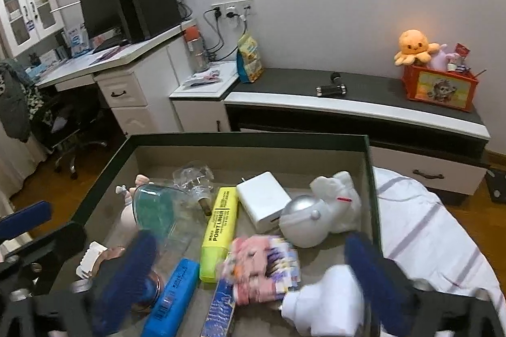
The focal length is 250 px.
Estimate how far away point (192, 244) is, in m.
0.231
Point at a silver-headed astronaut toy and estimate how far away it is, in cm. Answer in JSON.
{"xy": [315, 212], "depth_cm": 18.0}
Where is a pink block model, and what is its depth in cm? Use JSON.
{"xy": [260, 267], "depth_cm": 17.0}
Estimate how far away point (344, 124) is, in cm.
94.2
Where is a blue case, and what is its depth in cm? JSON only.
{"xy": [167, 309], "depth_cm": 16.9}
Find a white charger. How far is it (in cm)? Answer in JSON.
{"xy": [262, 200], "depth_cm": 22.6}
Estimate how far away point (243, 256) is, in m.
0.179
